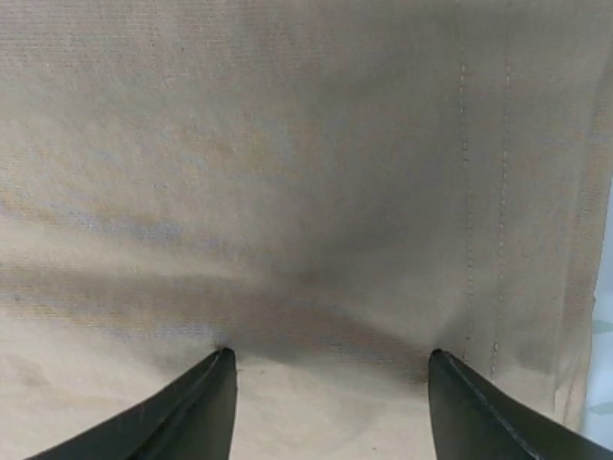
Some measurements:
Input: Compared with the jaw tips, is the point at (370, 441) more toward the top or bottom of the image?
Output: bottom
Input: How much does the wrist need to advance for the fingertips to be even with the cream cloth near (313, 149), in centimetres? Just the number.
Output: 1.1
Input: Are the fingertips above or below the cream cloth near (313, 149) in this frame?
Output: below
